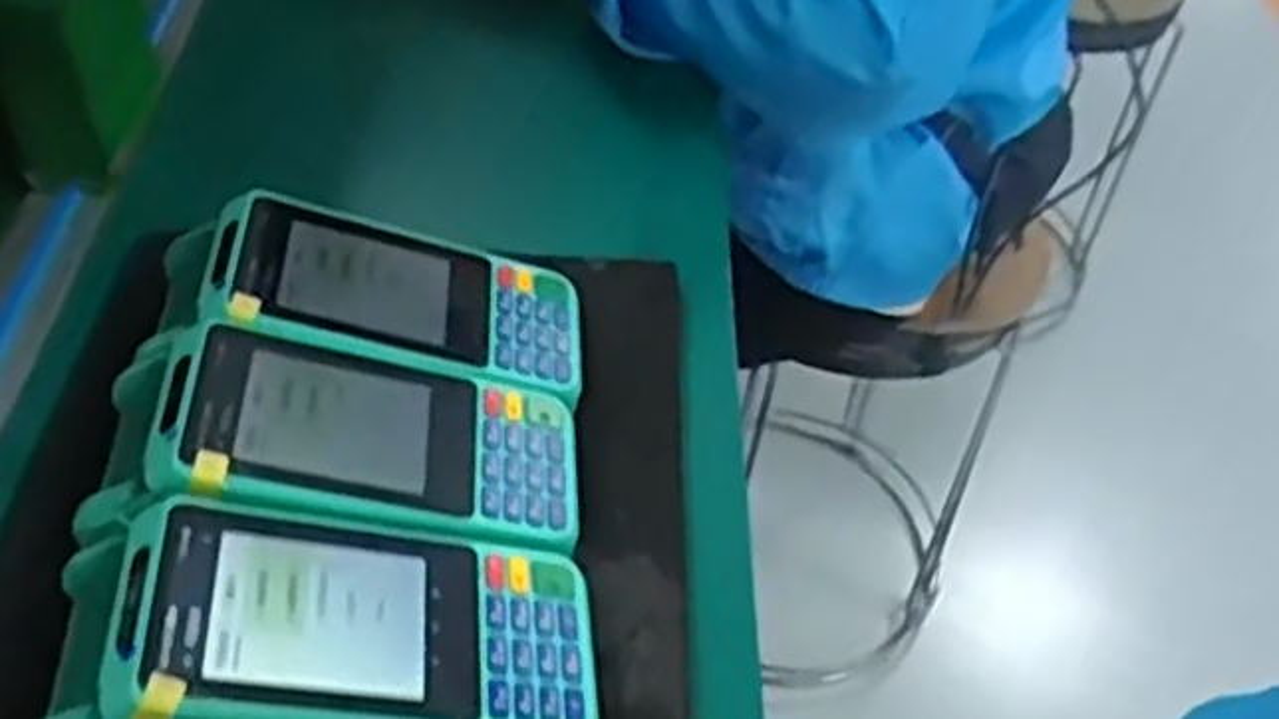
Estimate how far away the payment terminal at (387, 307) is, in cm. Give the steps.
Edges: (207, 249), (578, 336)
Actual size ≈ 15.3 cm
Size in pixels = √((578 - 207)² + (336 - 249)²) = 381 px
Focal length ≈ 1280 px
Depth = focal length × actual size / size in pixels = 1280 × 15.3 / 381 = 51.4 cm
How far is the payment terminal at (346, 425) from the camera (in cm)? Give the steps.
Edges: (118, 397), (574, 463)
Actual size ≈ 16.6 cm
Size in pixels = √((574 - 118)² + (463 - 397)²) = 461 px
Depth = focal length × actual size / size in pixels = 1280 × 16.6 / 461 = 46.1 cm
